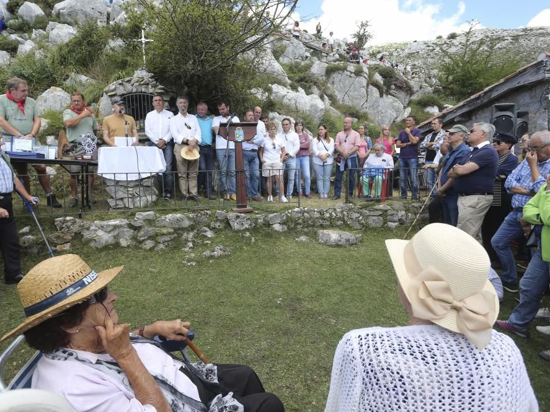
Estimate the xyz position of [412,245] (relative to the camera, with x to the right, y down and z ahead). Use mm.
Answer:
(589, 170, 1504)

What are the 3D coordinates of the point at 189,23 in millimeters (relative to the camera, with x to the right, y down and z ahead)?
(-2036, -4339, 8368)

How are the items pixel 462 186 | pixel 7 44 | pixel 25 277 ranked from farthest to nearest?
pixel 7 44 → pixel 462 186 → pixel 25 277

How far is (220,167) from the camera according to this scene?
8.16 metres

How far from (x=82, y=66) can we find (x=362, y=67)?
18186mm

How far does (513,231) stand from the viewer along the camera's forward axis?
4712 millimetres

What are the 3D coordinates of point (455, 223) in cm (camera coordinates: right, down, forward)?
(304, 30, 592)

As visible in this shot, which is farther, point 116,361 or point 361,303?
point 361,303

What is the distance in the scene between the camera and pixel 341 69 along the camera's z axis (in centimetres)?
2429

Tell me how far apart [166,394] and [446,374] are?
54.3 inches

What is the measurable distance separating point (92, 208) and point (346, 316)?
220 inches

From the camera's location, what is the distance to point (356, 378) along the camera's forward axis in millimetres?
1376

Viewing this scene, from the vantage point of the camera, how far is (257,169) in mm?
7395

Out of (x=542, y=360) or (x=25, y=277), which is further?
(x=542, y=360)

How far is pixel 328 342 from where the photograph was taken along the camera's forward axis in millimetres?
3658

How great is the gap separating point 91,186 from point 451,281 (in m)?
7.33

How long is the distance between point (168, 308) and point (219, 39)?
689cm

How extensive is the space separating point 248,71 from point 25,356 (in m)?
9.61

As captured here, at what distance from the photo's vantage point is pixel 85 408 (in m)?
1.49

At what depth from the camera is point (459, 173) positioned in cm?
534

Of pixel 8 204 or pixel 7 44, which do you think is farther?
pixel 7 44

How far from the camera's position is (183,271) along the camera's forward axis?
538cm

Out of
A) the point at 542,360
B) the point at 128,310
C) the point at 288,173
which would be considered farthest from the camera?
the point at 288,173
